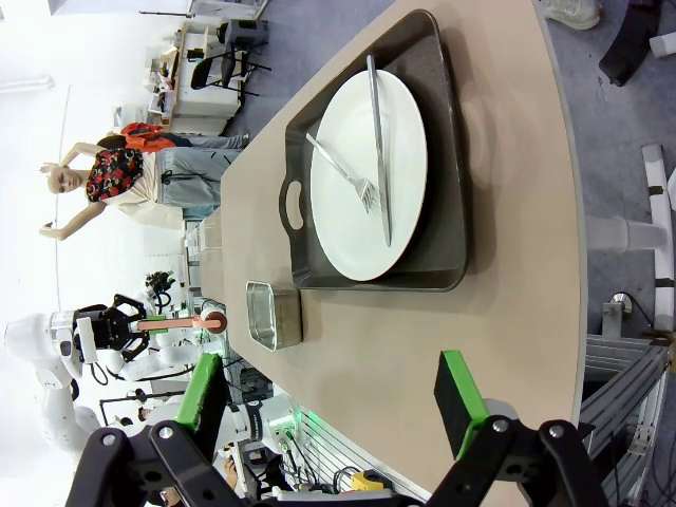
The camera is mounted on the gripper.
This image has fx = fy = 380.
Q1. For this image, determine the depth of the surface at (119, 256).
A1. 3854 mm

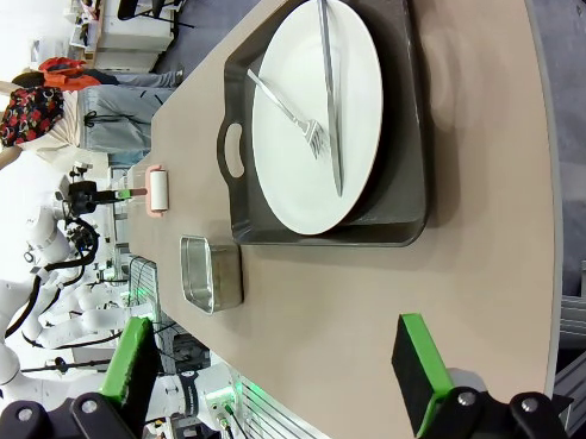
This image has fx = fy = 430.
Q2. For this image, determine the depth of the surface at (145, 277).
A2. 2532 mm

